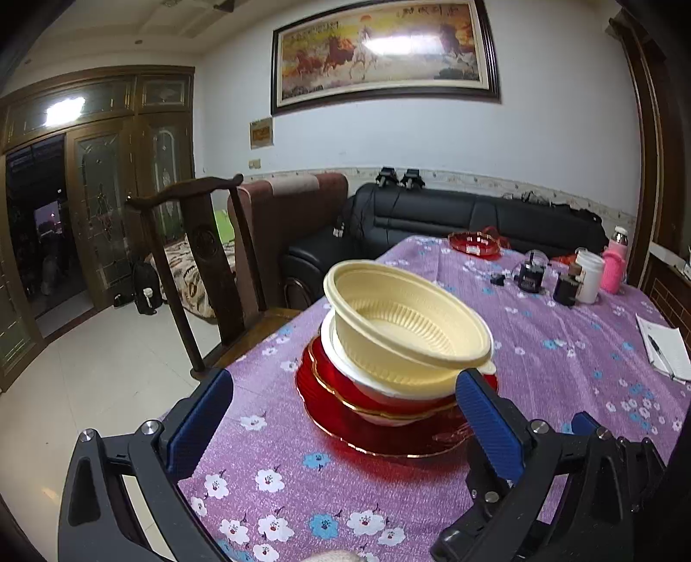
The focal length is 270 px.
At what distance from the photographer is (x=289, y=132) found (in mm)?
2033

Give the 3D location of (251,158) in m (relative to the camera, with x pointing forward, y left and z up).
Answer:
(2.339, 0.949, 1.352)

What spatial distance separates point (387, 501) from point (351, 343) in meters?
0.14

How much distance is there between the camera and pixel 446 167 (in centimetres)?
161.5

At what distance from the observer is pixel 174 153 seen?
2.35 meters

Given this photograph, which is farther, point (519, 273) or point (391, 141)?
point (391, 141)

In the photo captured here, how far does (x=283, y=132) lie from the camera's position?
206.3cm

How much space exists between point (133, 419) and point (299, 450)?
4.545 feet

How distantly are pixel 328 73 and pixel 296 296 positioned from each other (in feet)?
5.96

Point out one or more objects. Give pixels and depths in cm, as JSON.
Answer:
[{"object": "wide red plate", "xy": [380, 431], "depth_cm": 20.4}, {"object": "white bowl", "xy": [372, 372], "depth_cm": 18.1}, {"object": "cream bowl", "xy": [406, 319], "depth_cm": 27.2}]

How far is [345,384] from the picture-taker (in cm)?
20.5

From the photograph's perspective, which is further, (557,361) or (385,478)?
(557,361)

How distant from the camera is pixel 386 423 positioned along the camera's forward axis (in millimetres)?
201

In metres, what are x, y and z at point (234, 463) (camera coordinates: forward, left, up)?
(0.184, 0.097, -0.153)

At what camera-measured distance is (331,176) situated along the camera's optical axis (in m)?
1.81

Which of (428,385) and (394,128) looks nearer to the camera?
(428,385)

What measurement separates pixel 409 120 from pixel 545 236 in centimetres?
120.9

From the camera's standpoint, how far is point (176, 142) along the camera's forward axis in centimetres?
231.6
